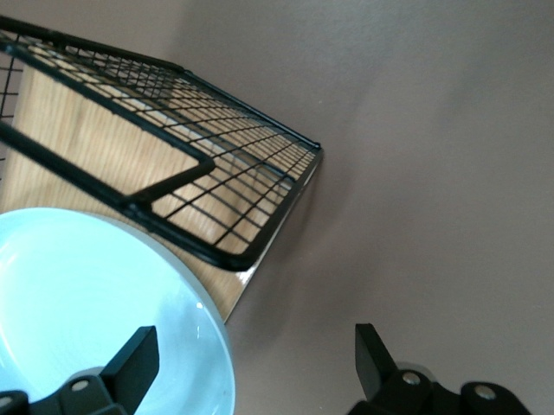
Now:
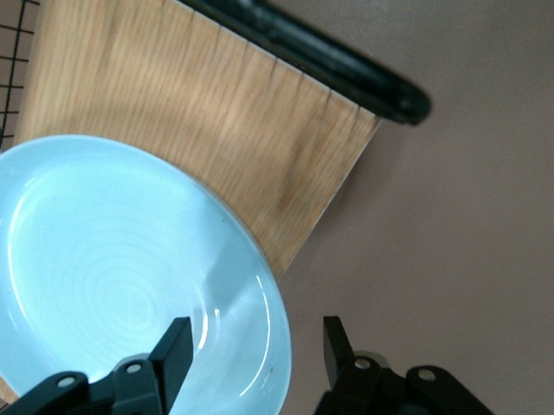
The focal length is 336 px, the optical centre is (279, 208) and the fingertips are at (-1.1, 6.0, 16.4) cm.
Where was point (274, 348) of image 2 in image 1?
[224, 376]
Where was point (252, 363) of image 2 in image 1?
[207, 388]
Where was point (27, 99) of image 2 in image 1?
[8, 170]
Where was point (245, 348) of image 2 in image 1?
[201, 375]
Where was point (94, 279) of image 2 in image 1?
[71, 319]
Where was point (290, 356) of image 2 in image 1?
[234, 382]
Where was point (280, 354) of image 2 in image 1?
[228, 381]
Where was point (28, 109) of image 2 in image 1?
[10, 177]
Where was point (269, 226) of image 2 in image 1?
[215, 276]
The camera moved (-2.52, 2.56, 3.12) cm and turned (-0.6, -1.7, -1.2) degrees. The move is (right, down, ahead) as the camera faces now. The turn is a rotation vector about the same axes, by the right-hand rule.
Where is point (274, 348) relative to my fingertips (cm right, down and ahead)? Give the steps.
Same point in image 1: (224, 376)
Lens distortion: small
Corrected for the turn = (224, 376) rotated by (0.6, 1.7, 1.2) degrees = (231, 370)
Shift in x = 231 − 274 = -43 px
Pixels from centre = 231 − 279 = -48 px
Depth = (focal length × move right − pixels from centre × move ahead) / shift = (336 × (-2.52) − (-48) × 3.12) / (-43) = (-846.72 − (-149.76)) / (-43) = -696.96 / (-43) = 16.2 cm
Right of the camera = (x − centre x) × depth / focal length = (274 − 279) × 16.2 / 336 = -0.2 cm
Down from the camera = (y − centre y) × depth / focal length = (348 − 208) × 16.2 / 336 = 6.8 cm
From the fingertips = (right, down, depth) − fingertips = (-0.2, 6.8, 16.2) − (-1.1, 6.0, 16.4) = (0.9, 0.8, -0.2) cm
Would the fingertips close on that exact spot? yes
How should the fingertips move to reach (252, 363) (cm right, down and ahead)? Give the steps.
Same point in image 1: (207, 388)
Lens distortion: small
Corrected for the turn = (207, 388) rotated by (0.6, 1.7, 1.2) degrees = (214, 381)
Shift in x = 214 − 252 = -38 px
Pixels from centre = 214 − 279 = -65 px
Depth = (focal length × move right − pixels from centre × move ahead) / shift = (336 × (-2.52) − (-65) × 3.12) / (-38) = (-846.72 − (-202.8)) / (-38) = -643.92 / (-38) = 16.9 cm
Right of the camera = (x − centre x) × depth / focal length = (252 − 279) × 16.9 / 336 = -1.4 cm
Down from the camera = (y − centre y) × depth / focal length = (363 − 208) × 16.9 / 336 = 7.8 cm
From the fingertips = (right, down, depth) − fingertips = (-1.4, 7.8, 16.9) − (-1.1, 6.0, 16.4) = (-0.3, 1.8, 0.5) cm
Would the fingertips close on that exact spot? no
